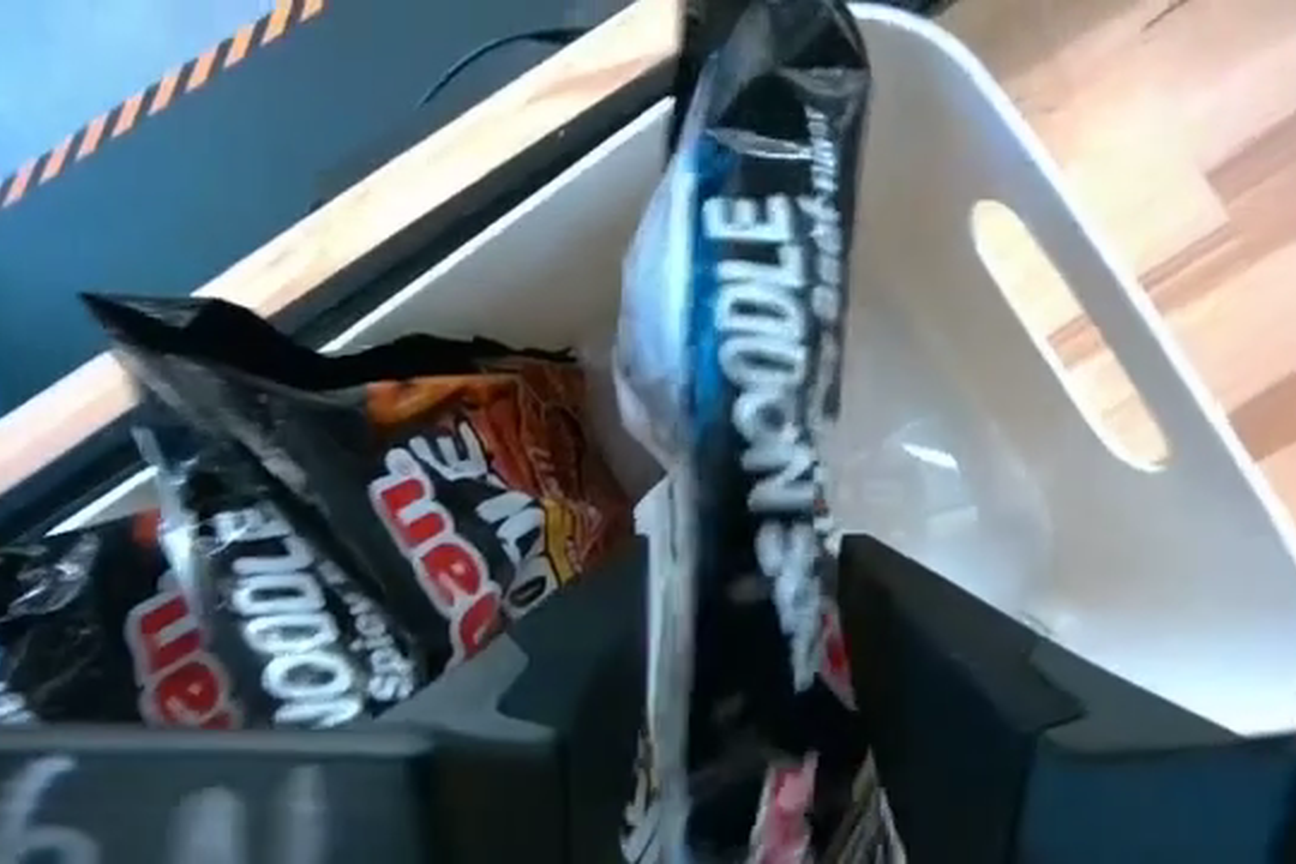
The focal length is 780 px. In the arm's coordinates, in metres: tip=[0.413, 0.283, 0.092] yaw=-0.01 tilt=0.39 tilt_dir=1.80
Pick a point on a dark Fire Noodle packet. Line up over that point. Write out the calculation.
Dark Fire Noodle packet: pixel (738, 361)
Spot straight below the gripper: (756, 574)
Error right in the image ≈ -0.002 m
Error up in the image ≈ 0.027 m
Image right, in the arm's axes = (cos(yaw), sin(yaw)) = (cos(-0.01), sin(-0.01)) = (1.000, -0.010)
Image up, in the arm's axes = (-sin(yaw), cos(yaw)) = (0.010, 1.000)
Move = error right × image right + error up × image up = -0.002 × (1.000, -0.010) + 0.027 × (0.010, 1.000) = (-0.002, 0.027) m
Goal = tip + move = (0.413, 0.283) + (-0.002, 0.027) = (0.411, 0.310) m
Length of the move = √((-0.002)² + 0.027²) = 0.027 m
Lined up before the move (within 0.02 m)? 0.027 ≥ 0.02, so no
